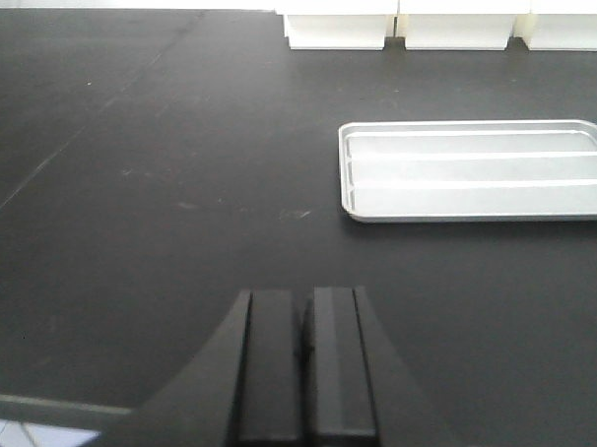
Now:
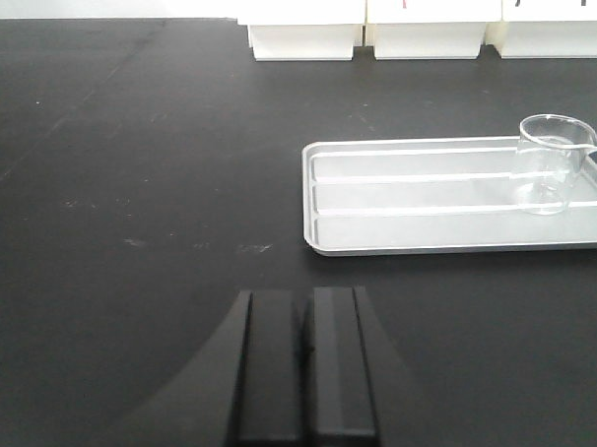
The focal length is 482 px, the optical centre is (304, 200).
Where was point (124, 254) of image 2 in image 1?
[178, 215]
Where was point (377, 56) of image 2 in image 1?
[408, 46]
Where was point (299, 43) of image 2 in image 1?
[333, 33]
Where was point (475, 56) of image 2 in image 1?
[503, 48]
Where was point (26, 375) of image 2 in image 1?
[98, 311]
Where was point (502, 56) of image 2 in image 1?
[530, 48]
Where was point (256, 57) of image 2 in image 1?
[291, 46]
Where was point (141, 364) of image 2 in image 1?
[199, 305]
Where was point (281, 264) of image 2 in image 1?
[320, 227]
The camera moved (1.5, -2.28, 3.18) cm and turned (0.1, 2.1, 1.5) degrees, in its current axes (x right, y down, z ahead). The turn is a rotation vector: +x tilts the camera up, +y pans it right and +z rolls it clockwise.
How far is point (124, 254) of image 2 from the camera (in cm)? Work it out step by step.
Match in image 1: (178, 215)
Lens distortion: small
Without the rotation = (178, 215) rotated by (-0.1, -2.1, -1.5) degrees = (159, 220)
Shift in x = 159 − 124 = 35 px
Pixels from centre = 159 − 304 = -145 px
Depth = (focal length × move right − pixels from centre × move ahead) / shift = (482 × 1.5 − (-145) × 3.18) / 35 = (723 − (-461.1)) / 35 = 1184.1 / 35 = 33.8 cm
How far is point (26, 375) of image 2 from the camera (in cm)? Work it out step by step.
Match in image 1: (98, 311)
Lens distortion: small
Without the rotation = (98, 311) rotated by (-0.1, -2.1, -1.5) degrees = (80, 319)
Shift in y = 319 − 375 = -56 px
Pixels from centre = 319 − 200 = 119 px
Depth = (focal length × move down − pixels from centre × move ahead) / shift = (482 × (-2.28) − 119 × 3.18) / (-56) = (-1098.96 − 378.42) / (-56) = -1477.38 / (-56) = 26.4 cm
